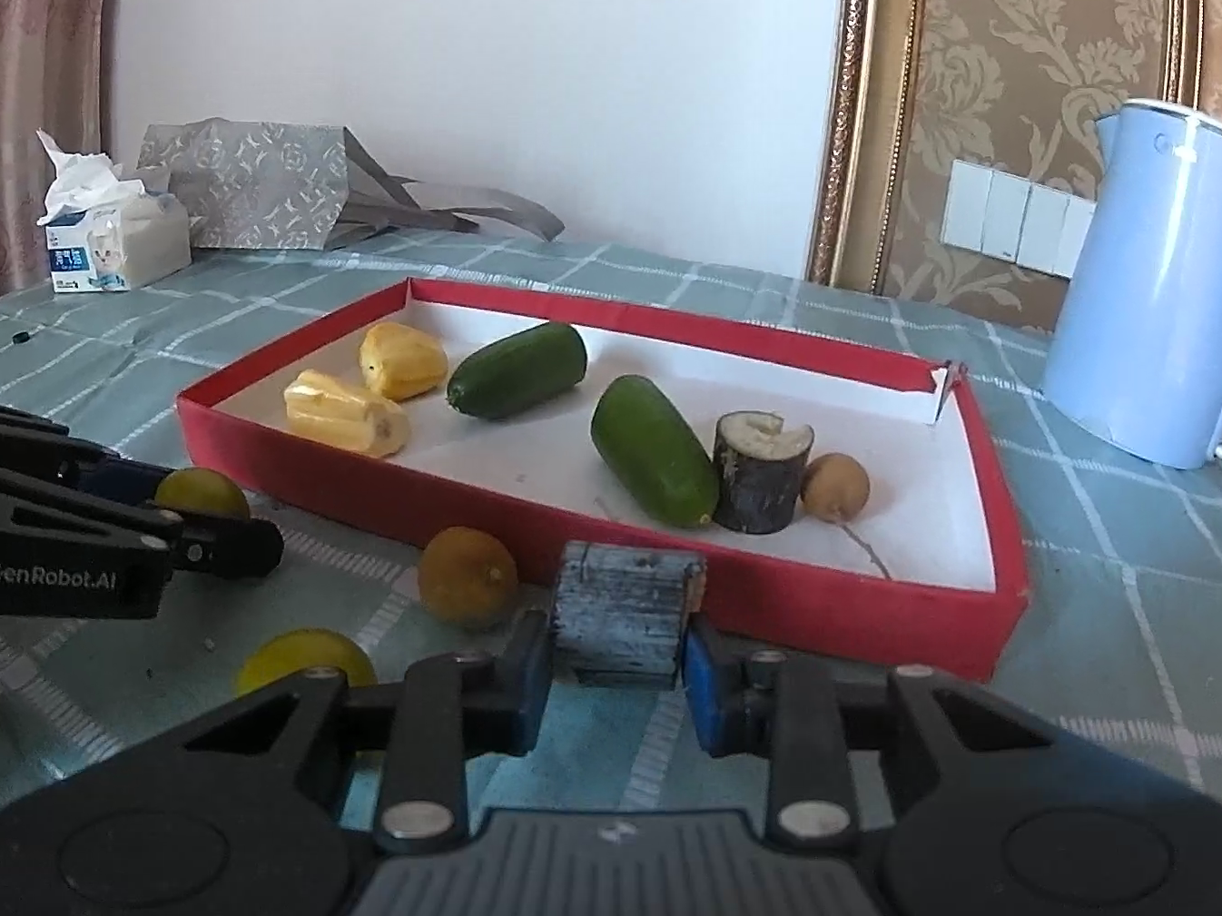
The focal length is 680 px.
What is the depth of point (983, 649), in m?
0.17
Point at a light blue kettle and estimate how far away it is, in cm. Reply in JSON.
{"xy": [1182, 287], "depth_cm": 30.6}
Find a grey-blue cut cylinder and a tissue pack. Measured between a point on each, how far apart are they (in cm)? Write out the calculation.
Grey-blue cut cylinder: pixel (624, 614), depth ~ 13.4 cm
Tissue pack: pixel (115, 237), depth ~ 44.6 cm
Difference across the image ~ 49.0 cm
Depth difference = 44.6 - 13.4 = 31.2 cm
Total distance = sqrt(difference across the image**2 + depth difference**2) = sqrt(49.0**2 + 31.2**2) = 58.1 cm
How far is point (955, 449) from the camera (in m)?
0.29
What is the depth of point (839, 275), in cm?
65.1
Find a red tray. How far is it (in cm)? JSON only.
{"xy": [819, 614], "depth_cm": 18.2}
